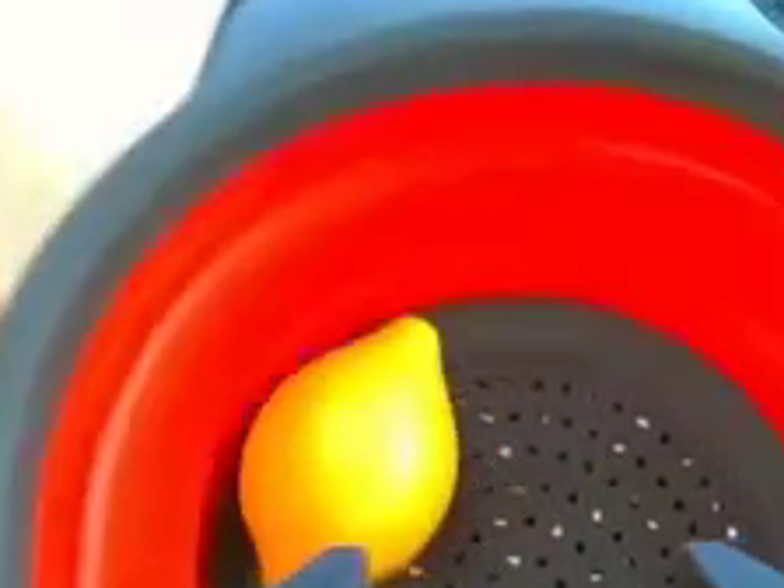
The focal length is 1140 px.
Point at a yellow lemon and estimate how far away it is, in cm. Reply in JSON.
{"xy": [351, 439], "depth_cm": 22.2}
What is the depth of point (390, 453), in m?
0.222
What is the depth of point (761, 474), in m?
0.254
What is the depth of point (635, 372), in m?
0.260
